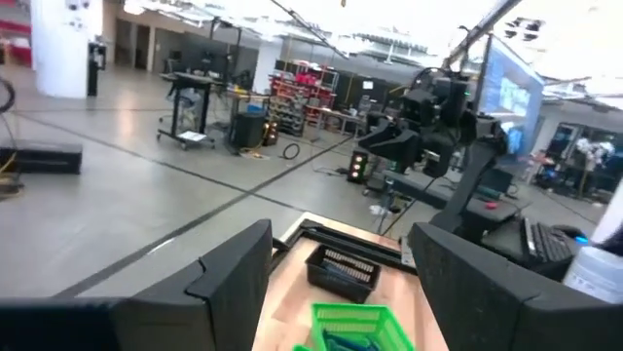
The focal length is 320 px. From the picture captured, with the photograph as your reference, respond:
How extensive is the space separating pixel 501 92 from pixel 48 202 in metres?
2.907

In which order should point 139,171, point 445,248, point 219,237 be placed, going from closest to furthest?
1. point 445,248
2. point 219,237
3. point 139,171

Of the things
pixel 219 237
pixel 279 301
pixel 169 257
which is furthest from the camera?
pixel 219 237

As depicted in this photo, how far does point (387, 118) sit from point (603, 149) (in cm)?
553.3

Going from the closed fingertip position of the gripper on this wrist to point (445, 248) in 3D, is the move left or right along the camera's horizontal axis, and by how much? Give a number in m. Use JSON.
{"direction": "right", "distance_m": 0.025}

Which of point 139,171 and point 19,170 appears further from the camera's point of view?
point 139,171

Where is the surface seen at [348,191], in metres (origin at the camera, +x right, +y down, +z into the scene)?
(0.434, 0.162, 3.954)

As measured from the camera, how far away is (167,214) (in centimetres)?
252.2

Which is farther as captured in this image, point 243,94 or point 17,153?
point 243,94

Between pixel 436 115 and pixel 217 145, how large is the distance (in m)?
4.352

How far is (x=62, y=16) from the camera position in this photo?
4784 millimetres

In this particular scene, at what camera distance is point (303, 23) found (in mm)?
4816

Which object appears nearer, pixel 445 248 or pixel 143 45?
pixel 445 248

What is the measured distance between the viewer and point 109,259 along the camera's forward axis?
1.863 meters

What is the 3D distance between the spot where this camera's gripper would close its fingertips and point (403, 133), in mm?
446

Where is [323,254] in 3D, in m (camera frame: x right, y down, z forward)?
(0.022, 0.180, 0.746)

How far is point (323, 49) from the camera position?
4.919 m

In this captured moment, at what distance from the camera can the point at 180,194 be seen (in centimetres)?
289.8

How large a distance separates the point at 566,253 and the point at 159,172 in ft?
10.997

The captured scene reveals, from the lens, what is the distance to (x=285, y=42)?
16.351ft

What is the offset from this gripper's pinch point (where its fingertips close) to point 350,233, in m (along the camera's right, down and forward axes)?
(0.098, 0.142, 0.821)

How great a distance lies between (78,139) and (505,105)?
13.881ft

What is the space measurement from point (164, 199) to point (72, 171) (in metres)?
0.915

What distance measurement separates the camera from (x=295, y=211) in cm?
314.5

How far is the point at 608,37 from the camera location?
3.731m

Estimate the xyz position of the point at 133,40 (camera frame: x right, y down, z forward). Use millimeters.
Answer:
(-3127, -2390, 5410)

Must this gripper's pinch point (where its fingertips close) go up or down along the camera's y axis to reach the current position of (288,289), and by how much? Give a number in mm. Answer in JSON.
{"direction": "down", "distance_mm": 208}
